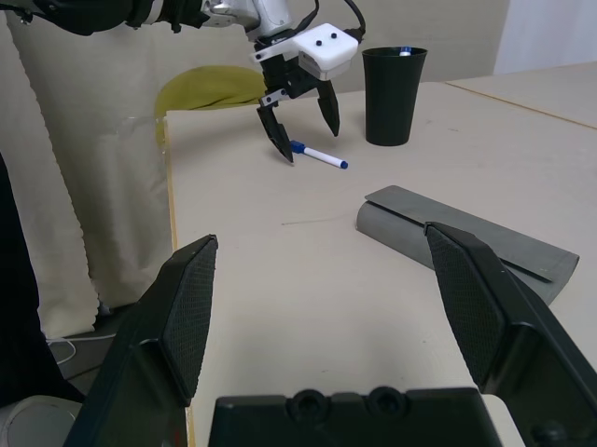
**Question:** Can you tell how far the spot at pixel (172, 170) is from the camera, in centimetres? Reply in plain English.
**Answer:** Seen from the camera, the spot at pixel (172, 170) lies at a depth of 47.9cm.

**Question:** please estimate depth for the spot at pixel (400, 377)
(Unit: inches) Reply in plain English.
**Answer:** From where the picture was taken, the spot at pixel (400, 377) is about 8.4in away.

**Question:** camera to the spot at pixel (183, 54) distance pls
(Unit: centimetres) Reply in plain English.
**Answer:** In this image, the depth of the spot at pixel (183, 54) is roughly 93.4cm.

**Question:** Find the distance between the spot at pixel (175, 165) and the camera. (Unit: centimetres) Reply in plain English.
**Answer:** The spot at pixel (175, 165) is at a depth of 49.3cm.

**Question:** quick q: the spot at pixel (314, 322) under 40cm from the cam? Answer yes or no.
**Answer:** Yes.

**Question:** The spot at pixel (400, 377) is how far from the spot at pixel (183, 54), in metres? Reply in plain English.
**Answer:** The spot at pixel (183, 54) and the spot at pixel (400, 377) are 0.957m apart.

